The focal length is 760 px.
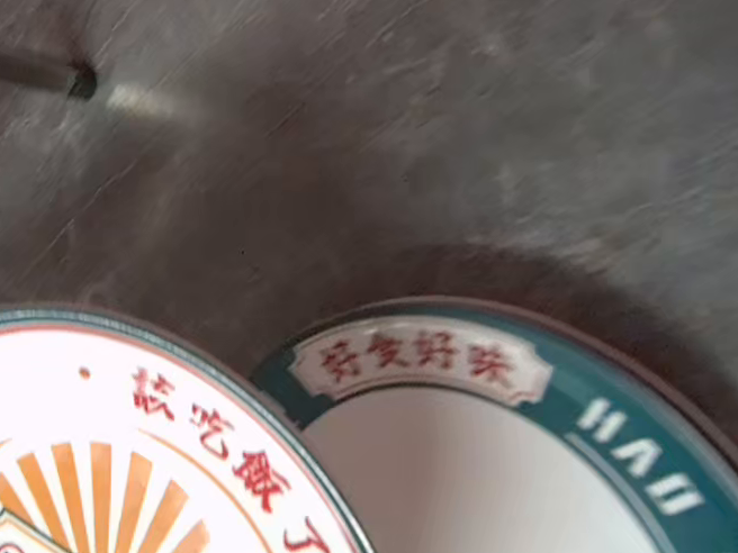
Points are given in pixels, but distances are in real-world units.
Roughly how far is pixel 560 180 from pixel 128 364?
0.135 m

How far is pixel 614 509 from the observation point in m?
0.227

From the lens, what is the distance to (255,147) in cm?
28.3

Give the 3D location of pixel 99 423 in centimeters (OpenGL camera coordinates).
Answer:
(-7.4, -3.8, -20.1)

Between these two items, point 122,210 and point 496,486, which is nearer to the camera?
point 496,486

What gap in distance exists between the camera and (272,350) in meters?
0.283

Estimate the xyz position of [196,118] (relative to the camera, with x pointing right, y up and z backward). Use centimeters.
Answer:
(-7.0, 6.0, -29.4)

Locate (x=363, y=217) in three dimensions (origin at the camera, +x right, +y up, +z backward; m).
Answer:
(-0.004, 0.020, -0.266)

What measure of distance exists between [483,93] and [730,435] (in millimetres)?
109

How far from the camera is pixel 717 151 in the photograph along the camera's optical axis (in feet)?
0.739

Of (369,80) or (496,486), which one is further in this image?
(369,80)

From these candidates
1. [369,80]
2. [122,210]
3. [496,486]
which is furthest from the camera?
[122,210]

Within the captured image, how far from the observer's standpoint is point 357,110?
0.266 metres

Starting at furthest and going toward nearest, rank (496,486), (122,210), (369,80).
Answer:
(122,210) > (369,80) > (496,486)

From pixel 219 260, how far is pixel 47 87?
103mm

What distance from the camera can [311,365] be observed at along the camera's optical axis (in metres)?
0.252

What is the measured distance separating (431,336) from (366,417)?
0.037 m

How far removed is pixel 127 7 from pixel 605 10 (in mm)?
188

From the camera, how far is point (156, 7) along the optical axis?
301mm

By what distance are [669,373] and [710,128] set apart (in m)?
0.062

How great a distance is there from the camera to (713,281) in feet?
0.746

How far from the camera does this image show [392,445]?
9.96 inches
